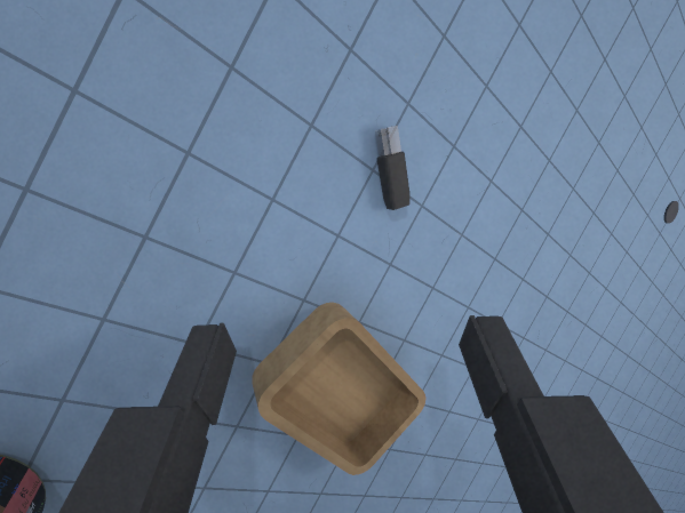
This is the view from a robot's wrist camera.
From where the camera sits, does the coin at x=671, y=211 lie nearer than the plug at x=392, y=168?
Answer:
no
From where the camera sits, does pixel x=144, y=346 lie nearer than pixel x=580, y=32?
Answer:
yes
From where the camera sits, does pixel x=645, y=336 lie nearer than the tray at x=336, y=390?
Answer:
no
From where the camera sits, does pixel x=424, y=313 lie nearer than pixel x=323, y=352?
Answer:
no
From where the camera sits, does pixel x=462, y=423 lie nearer than pixel x=301, y=379?
Answer:
no
